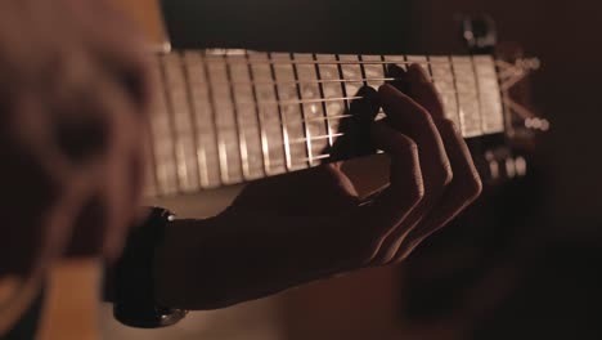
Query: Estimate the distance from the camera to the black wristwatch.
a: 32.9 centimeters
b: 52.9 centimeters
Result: b
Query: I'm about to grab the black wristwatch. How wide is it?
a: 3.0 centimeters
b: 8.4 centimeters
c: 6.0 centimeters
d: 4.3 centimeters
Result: d
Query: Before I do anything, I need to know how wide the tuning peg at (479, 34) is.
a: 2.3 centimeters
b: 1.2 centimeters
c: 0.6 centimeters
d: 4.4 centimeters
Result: a
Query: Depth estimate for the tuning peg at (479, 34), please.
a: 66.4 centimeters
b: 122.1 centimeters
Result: a
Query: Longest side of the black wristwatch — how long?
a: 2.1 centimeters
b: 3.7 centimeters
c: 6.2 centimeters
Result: c
